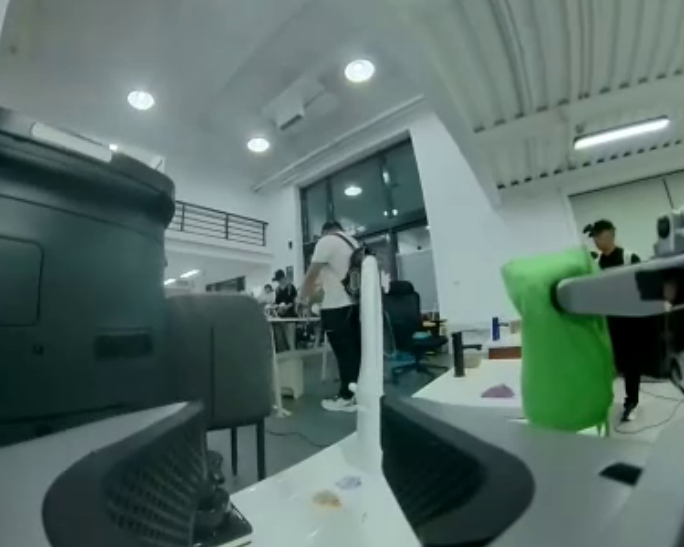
[request] Which has the lower depth value, the spot at pixel x=327, y=442 or the spot at pixel x=409, y=155?
[reply] the spot at pixel x=327, y=442
[request] Which has the lower depth value, the spot at pixel x=396, y=434 or the spot at pixel x=176, y=68?
[reply] the spot at pixel x=396, y=434
[request] Which has the lower depth value, the spot at pixel x=506, y=53 or the spot at pixel x=152, y=31?
[reply] the spot at pixel x=506, y=53
[request] Along the viewing direction, how far away is the spot at pixel x=500, y=117?
[reply] about 8.0 feet
[request] how far away is the spot at pixel x=409, y=155 from the spot at pixel x=176, y=68
[reply] about 14.7 feet
[request] Next, the distance between the spot at pixel x=506, y=53 and the spot at pixel x=327, y=442.
[reply] about 9.8 feet
[request] distance the spot at pixel x=500, y=117 and the spot at pixel x=396, y=434
[reply] about 10.8 feet
